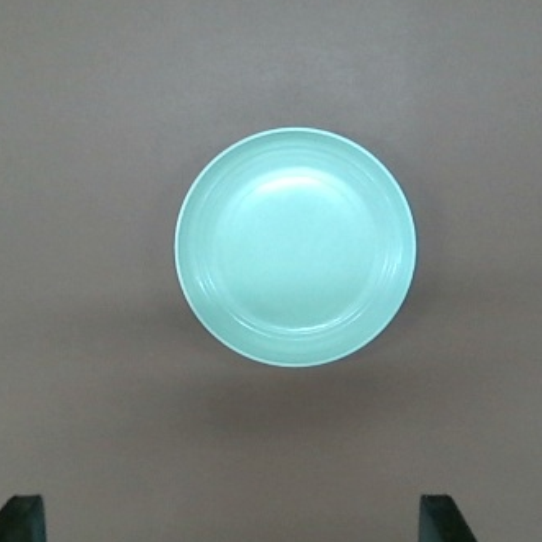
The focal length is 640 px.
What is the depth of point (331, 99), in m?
0.525
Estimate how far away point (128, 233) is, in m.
0.545
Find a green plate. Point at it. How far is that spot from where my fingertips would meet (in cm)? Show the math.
Where the fingertips would meet: at (233, 509), depth ≈ 16.4 cm
Green plate: at (295, 244), depth ≈ 53.5 cm
Forward = object depth − fingertip depth = 53.5 − 16.4 = 37.1 cm
Right of the fingertips ≈ 2.9 cm
Down from the fingertips ≈ -8.3 cm
Distance = √(forward² + right² + down²) = √(37.1² + 2.9² + (-8.3)²) = 38.1 cm
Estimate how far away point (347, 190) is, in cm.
52.7
